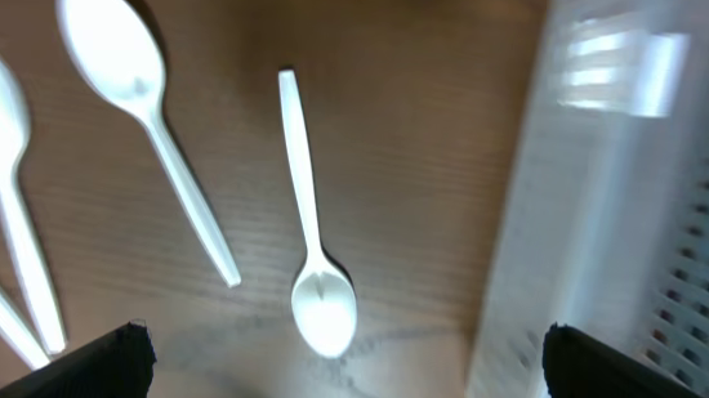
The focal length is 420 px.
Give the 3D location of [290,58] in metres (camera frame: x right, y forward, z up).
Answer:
(-0.033, 0.216, 0.073)

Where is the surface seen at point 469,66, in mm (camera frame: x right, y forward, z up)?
(62, 228, 72)

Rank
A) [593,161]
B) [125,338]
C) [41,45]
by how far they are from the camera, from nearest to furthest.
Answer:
[125,338], [41,45], [593,161]

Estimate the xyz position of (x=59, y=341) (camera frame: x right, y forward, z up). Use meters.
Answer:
(-0.170, 0.234, -0.083)

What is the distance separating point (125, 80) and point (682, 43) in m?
0.301

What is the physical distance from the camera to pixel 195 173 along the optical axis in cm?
22.3

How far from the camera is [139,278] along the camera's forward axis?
23.3 cm

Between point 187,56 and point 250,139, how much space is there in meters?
0.052

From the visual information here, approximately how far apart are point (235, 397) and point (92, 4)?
230mm

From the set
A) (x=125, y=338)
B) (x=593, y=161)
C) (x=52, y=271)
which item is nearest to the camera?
(x=125, y=338)

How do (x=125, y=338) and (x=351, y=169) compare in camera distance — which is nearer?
(x=125, y=338)

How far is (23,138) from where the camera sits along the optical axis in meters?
0.207

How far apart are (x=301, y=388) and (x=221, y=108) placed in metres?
0.176

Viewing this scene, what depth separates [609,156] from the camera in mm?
248

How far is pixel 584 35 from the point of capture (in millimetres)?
230

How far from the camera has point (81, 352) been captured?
76mm

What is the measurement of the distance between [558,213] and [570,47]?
0.309 ft

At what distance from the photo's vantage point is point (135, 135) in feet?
0.706

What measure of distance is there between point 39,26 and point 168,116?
0.236 ft

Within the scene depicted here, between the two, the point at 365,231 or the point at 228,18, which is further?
the point at 365,231

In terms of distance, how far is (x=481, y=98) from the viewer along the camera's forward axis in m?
0.233

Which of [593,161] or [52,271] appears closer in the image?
[52,271]

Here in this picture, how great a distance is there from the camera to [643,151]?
250 mm
